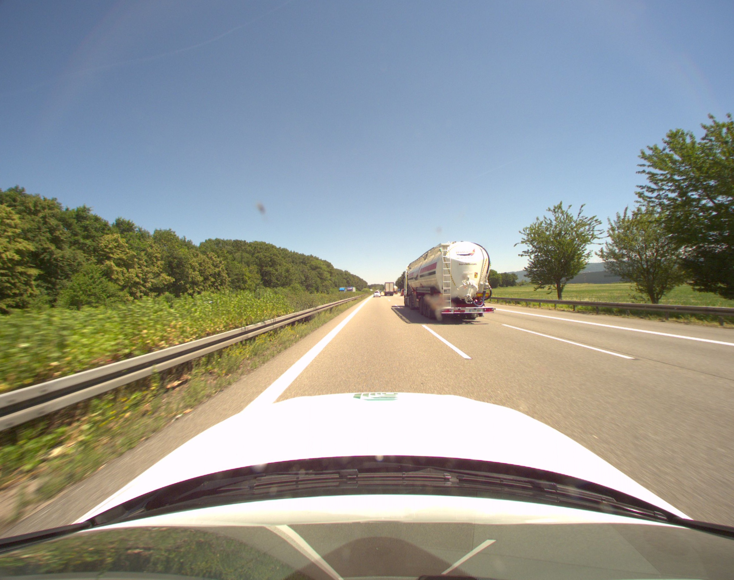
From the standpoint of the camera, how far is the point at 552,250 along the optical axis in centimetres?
2828

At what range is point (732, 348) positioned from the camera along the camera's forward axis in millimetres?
6636

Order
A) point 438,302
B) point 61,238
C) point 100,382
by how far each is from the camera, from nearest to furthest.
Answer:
point 100,382
point 438,302
point 61,238

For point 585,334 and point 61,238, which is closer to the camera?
point 585,334

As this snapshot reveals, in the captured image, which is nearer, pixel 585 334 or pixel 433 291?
pixel 585 334

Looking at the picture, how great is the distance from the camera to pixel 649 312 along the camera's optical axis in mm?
15569

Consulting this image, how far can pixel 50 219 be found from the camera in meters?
32.7

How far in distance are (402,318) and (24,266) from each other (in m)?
40.6

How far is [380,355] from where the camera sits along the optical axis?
648 cm

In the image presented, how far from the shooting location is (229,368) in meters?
5.28

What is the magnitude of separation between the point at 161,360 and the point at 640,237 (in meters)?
26.4

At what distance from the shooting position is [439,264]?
39.7ft

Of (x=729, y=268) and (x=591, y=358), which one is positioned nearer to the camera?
(x=591, y=358)

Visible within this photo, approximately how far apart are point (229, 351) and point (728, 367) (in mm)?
9666

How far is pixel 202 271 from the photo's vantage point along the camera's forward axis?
194 ft

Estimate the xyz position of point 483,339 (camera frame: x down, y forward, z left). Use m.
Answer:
(1.53, 8.37, -3.38)

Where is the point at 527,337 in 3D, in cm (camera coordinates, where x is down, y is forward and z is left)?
(152, 861, -486)

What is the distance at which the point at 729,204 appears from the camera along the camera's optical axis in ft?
42.9

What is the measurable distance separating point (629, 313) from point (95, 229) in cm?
7098

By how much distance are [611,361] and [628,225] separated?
21.2 m

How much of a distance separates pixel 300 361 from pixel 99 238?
52.6 meters

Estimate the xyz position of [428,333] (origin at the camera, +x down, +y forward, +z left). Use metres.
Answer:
(1.58, 9.65, -1.97)

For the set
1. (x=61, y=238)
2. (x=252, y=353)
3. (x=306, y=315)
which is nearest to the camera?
(x=252, y=353)
